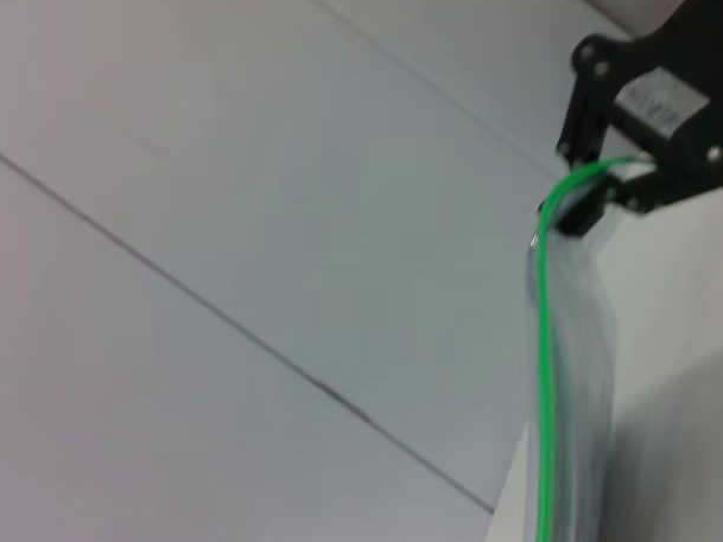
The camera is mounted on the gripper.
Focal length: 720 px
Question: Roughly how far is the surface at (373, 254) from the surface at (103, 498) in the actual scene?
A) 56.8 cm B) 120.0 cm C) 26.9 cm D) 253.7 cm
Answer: C

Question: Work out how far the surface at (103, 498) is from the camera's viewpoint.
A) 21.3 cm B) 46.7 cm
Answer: B

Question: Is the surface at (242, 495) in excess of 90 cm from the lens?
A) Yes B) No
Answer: B

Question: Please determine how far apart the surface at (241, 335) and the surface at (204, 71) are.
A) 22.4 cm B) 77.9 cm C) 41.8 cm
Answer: A

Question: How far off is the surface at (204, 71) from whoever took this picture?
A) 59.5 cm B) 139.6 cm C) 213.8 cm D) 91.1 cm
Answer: A

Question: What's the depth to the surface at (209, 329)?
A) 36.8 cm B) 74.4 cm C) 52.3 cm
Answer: C

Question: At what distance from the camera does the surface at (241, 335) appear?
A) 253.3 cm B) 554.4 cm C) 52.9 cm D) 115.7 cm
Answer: C

